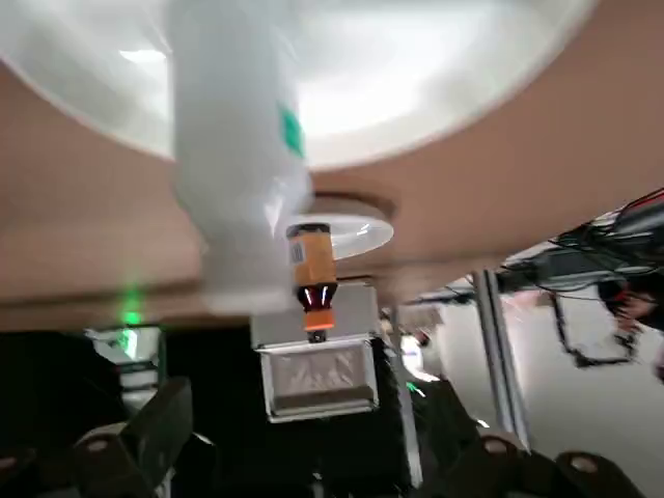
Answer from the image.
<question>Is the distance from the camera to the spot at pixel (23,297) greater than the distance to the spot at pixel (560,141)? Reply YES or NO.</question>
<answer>YES.</answer>
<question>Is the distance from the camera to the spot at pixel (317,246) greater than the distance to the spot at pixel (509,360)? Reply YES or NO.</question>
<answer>NO.</answer>
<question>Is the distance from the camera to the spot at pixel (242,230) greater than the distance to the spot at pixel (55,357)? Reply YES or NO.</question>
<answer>NO.</answer>
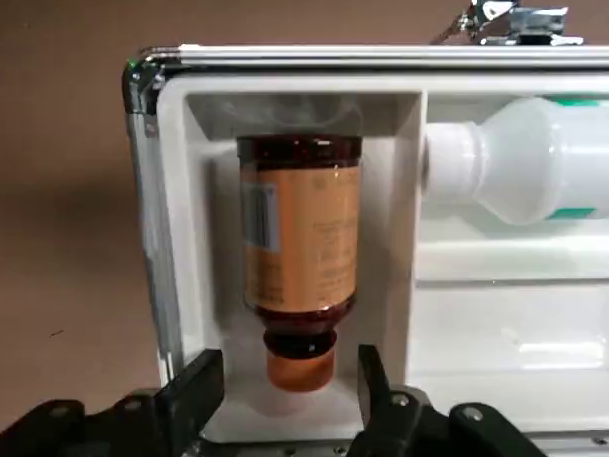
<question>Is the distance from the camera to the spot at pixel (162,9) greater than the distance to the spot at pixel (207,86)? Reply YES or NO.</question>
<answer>YES.</answer>
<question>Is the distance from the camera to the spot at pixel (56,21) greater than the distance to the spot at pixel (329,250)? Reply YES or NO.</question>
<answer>YES.</answer>
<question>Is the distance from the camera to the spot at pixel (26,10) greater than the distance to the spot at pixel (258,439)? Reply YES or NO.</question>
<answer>YES.</answer>
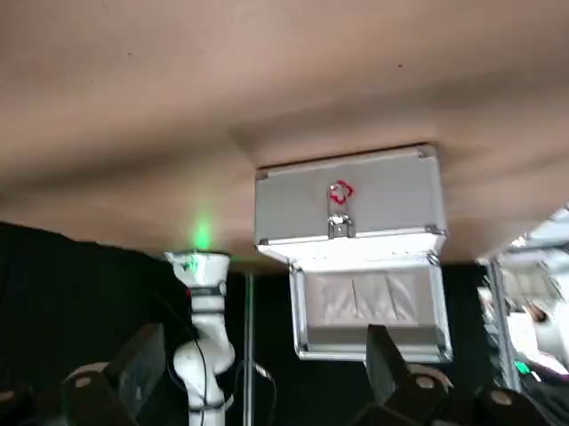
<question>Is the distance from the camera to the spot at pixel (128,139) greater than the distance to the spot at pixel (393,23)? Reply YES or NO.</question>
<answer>YES.</answer>
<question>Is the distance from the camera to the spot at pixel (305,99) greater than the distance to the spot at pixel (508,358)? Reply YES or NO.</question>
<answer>NO.</answer>
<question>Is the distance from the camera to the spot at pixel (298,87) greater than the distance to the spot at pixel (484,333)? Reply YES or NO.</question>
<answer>NO.</answer>
